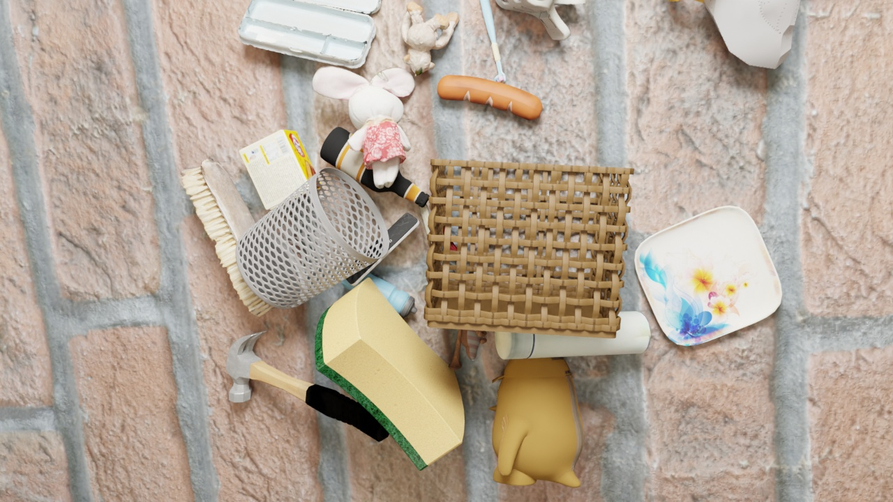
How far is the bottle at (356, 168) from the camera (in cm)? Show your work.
Edges: (327, 135), (423, 207)
Real size across the line of sight ≈ 18.8 cm
Size in pixels = sqrt((423 - 327)^2 + (207 - 135)^2) = 120 px
Focal length ≈ 640 px
Distance = focal length * real size / size in pixels = 640 * 18.8 / 120 = 100.3 cm
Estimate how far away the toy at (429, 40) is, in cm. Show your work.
Edges: (415, 2), (415, 75)
Real size across the line of sight ≈ 11.1 cm
Size in pixels = 75 - 2 = 73 px
Distance = focal length * real size / size in pixels = 640 * 11.1 / 73 = 97.3 cm
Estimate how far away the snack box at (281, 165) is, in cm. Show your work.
Edges: (258, 140), (286, 198)
Real size across the line of sight ≈ 10.3 cm
Size in pixels = sqrt((286 - 258)^2 + (198 - 140)^2) = 64 px
Distance = focal length * real size / size in pixels = 640 * 10.3 / 64 = 103.0 cm
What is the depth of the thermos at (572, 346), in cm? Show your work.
Edges: (495, 345), (650, 330)
Real size across the line of sight ≈ 23.1 cm
Size in pixels = sqrt((650 - 495)^2 + (345 - 330)^2) = 156 px
Distance = focal length * real size / size in pixels = 640 * 23.1 / 156 = 94.8 cm
